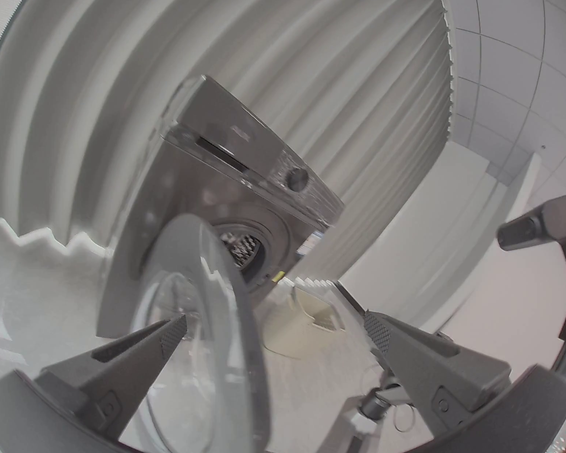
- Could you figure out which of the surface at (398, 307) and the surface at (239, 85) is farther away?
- The surface at (398, 307)
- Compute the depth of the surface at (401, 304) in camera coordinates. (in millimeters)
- Roughly 2218 millimetres
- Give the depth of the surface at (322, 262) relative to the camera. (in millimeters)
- Roughly 1948 millimetres
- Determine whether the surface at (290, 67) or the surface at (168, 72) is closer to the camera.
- The surface at (168, 72)
